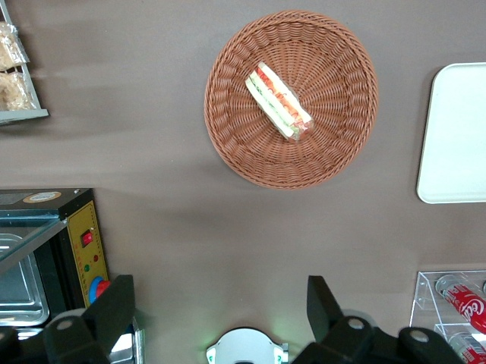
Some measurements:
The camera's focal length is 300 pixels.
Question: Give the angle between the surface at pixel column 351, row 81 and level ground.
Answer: Roughly 60°.

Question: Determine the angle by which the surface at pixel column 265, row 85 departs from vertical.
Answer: Roughly 43°.

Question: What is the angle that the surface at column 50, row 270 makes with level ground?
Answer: Roughly 5°.

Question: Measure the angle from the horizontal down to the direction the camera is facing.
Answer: Roughly 73°.

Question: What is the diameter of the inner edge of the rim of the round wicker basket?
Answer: Roughly 10.8 inches.

